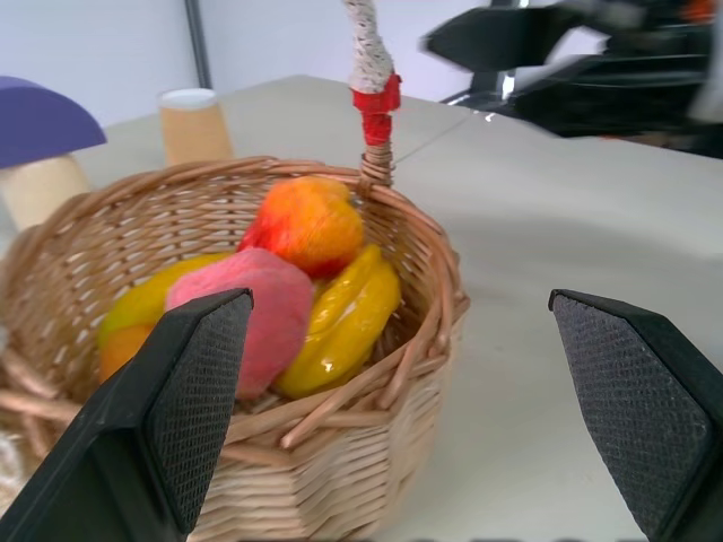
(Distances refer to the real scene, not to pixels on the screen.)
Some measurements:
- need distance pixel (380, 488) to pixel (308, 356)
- ~6.6 centimetres
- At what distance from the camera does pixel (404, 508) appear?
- ~20.0 centimetres
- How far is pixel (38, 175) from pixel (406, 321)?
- ~28.4 centimetres
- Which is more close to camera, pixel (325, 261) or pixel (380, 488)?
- pixel (380, 488)
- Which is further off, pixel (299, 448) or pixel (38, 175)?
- pixel (38, 175)
